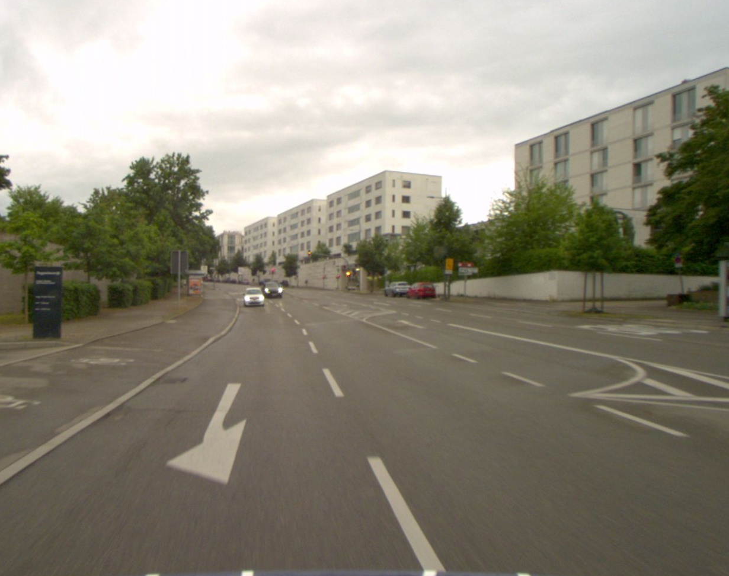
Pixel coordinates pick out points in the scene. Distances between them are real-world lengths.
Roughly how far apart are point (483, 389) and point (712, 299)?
107ft

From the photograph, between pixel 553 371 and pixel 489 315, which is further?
pixel 489 315

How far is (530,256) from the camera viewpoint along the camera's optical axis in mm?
47965

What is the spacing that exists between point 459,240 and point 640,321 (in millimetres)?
24260

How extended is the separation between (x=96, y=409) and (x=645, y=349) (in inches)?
530

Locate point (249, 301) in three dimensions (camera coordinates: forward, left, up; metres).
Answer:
(44.16, 10.01, -1.14)

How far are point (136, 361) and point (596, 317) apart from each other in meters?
21.3

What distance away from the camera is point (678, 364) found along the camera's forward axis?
12666 mm

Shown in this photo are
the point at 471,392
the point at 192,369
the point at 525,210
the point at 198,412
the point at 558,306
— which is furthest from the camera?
the point at 525,210

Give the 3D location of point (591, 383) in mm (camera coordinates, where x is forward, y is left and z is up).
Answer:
(10268, -3655, -1639)

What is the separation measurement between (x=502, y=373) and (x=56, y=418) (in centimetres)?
828

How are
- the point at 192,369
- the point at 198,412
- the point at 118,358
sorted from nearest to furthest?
the point at 198,412 → the point at 192,369 → the point at 118,358

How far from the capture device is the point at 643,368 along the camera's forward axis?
1204cm

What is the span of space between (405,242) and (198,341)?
2325 inches

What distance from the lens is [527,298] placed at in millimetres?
45329

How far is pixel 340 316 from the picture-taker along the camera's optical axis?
3054 centimetres

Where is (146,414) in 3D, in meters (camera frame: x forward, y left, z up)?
(7.13, 3.14, -1.80)

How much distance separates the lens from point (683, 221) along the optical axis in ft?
123

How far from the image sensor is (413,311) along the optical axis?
34.4 metres

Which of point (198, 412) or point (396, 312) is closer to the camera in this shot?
point (198, 412)

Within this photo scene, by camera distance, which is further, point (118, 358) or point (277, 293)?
point (277, 293)

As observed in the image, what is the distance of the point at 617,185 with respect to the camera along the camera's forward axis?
88.2m

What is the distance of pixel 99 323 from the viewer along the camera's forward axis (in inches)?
892
